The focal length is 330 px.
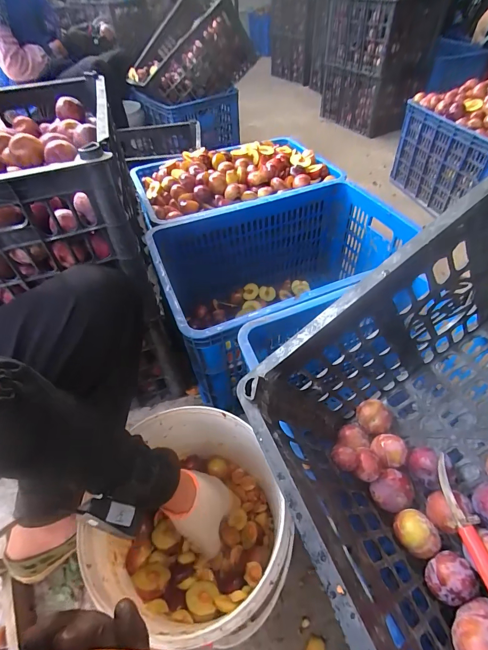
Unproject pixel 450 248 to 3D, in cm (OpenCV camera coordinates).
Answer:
(21.2, -7.9, 33.8)

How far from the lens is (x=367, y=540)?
0.341 m

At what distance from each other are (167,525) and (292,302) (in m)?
0.412

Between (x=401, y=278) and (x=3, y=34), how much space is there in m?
1.490

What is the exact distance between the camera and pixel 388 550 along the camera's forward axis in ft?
1.201

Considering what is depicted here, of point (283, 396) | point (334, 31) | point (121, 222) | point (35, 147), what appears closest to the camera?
point (283, 396)

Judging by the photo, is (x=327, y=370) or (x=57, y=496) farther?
(x=57, y=496)

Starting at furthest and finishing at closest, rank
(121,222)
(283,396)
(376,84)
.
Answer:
(376,84) > (121,222) > (283,396)

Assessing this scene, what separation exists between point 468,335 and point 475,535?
26.5 centimetres

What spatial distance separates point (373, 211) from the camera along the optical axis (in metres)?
0.791

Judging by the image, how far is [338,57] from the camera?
1.795m

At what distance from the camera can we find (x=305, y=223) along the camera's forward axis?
2.888 ft

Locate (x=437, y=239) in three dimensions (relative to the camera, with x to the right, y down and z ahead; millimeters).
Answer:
(187, -83, 319)

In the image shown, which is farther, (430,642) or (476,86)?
(476,86)

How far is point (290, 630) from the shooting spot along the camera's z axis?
1.681ft

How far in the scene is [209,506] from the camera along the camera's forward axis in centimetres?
47.6

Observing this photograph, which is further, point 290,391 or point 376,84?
point 376,84

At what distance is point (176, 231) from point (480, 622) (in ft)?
2.516

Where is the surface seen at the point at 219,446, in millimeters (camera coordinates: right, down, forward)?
(-44, 214, 581)

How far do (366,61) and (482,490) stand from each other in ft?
6.456

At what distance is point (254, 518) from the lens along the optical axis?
55.8 cm

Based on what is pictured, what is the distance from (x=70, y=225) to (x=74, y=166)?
0.079 metres

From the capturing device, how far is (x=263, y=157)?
932mm
